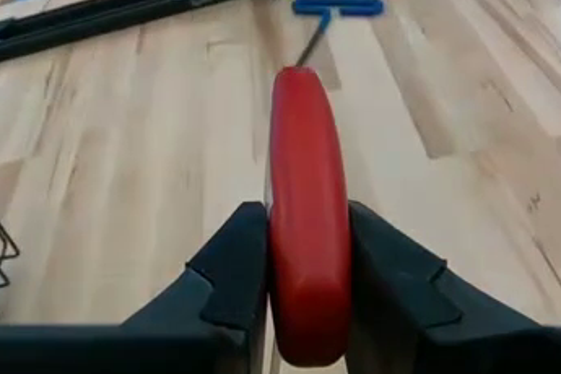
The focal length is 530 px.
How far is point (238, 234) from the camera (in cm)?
8.8
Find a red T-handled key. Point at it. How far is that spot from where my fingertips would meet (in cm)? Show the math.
Where the fingertips would meet: pixel (298, 228), depth ≈ 11.0 cm
Red T-handled key: pixel (311, 239), depth ≈ 8.5 cm
Forward = object depth − fingertip depth = 8.5 − 11.0 = -2.5 cm
Right of the fingertips ≈ 0.0 cm
Down from the fingertips ≈ -0.2 cm
Straight-line distance = √(forward² + right² + down²) = √((-2.5)² + 0.0² + (-0.2)²) = 2.5 cm
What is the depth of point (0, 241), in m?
0.46
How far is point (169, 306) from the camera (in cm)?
6.4
